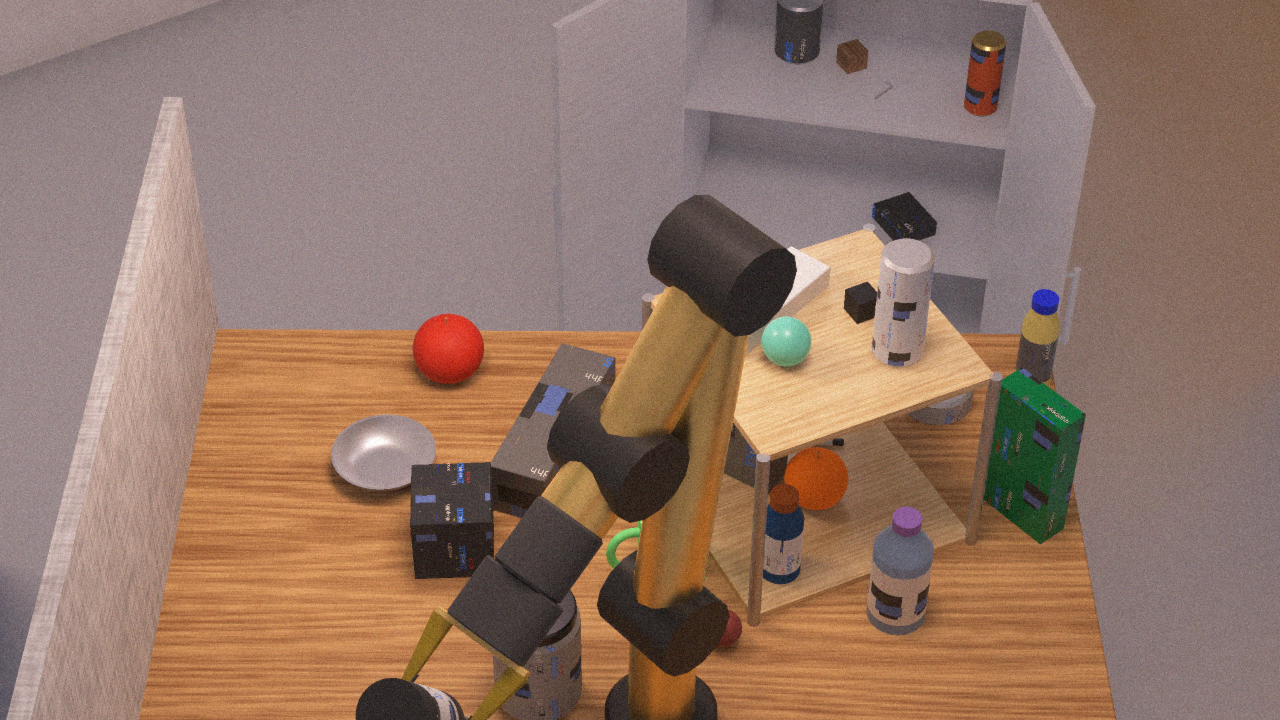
Q: What's the camera's distance to the bowl located at x=382, y=451 (m)? Format: JSON
A: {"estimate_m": 2.61}
Q: I want to know how far the box located at x=451, y=518 is from pixel x=777, y=403. [m] Format: JSON
A: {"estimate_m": 0.37}
Q: pixel x=584, y=46 vs the block located at x=860, y=302, which is further away
Format: JSON
A: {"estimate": "pixel x=584, y=46"}
Q: Could you estimate how far the box located at x=451, y=518 is from the camera (m)? Format: JSON
A: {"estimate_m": 2.42}
Q: Give me the depth of pixel x=629, y=669. [m] Format: JSON
A: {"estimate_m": 2.25}
Q: Depth to the can located at x=902, y=302, please. [m] Format: JSON
A: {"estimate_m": 2.29}
Q: Is pixel x=777, y=403 nearer to the point the photo was taken from than pixel x=465, y=622? Format: JSON
A: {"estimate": false}
